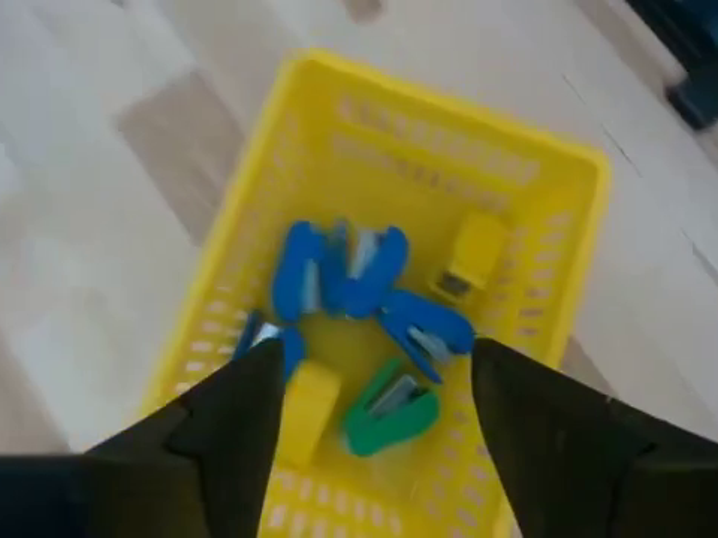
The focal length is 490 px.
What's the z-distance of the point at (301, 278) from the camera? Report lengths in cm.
That's 18.5 cm.
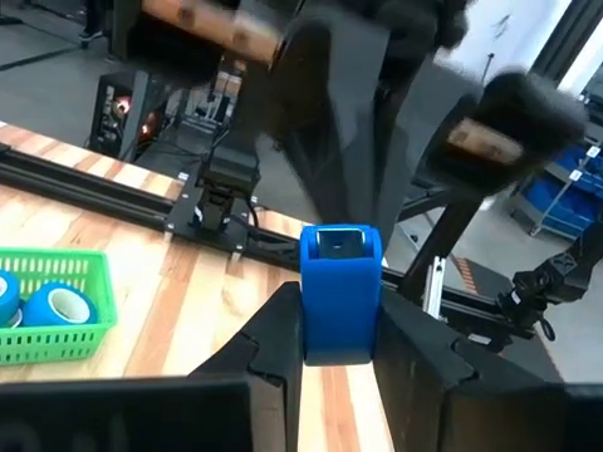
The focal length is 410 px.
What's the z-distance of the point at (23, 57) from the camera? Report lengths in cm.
That's 340.9 cm.
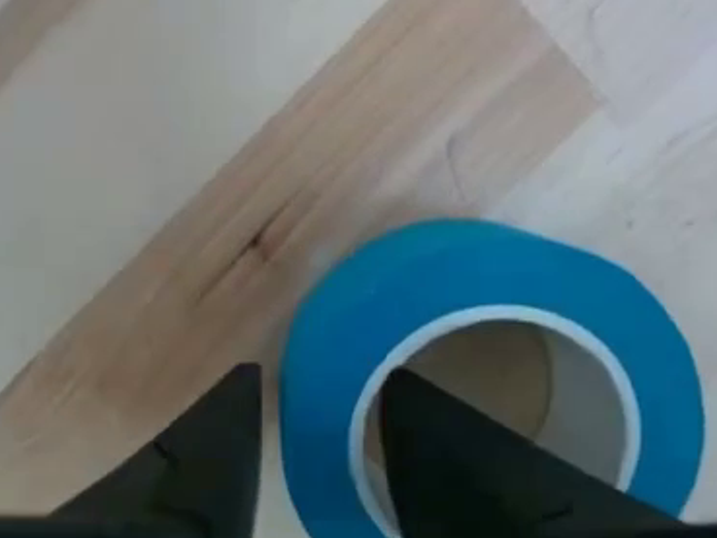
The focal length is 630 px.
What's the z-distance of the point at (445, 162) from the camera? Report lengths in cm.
That's 11.2 cm.
